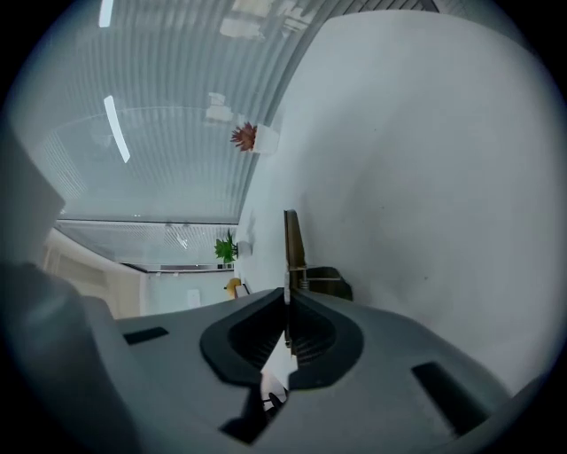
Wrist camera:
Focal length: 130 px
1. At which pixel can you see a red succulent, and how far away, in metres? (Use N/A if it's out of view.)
[244, 136], 0.233 metres
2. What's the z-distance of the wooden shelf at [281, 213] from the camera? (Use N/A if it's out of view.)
N/A
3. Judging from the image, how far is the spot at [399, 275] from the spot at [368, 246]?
0.033 metres.
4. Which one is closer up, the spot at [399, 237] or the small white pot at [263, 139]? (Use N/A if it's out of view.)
The spot at [399, 237].
